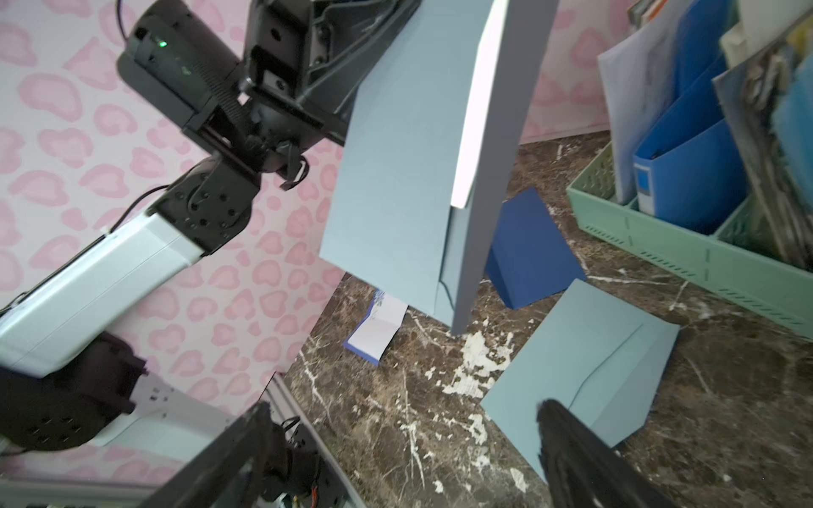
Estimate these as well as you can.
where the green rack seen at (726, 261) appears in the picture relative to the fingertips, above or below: above
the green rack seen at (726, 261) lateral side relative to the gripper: right
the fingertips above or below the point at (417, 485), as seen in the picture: above
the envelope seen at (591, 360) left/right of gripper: right
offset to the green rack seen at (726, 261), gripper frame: 12.1 in right; 1.5 in down; 7.0 in forward
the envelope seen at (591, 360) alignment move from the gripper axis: 9.1 in right; 7.1 in down
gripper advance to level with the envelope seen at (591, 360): 7.9 in
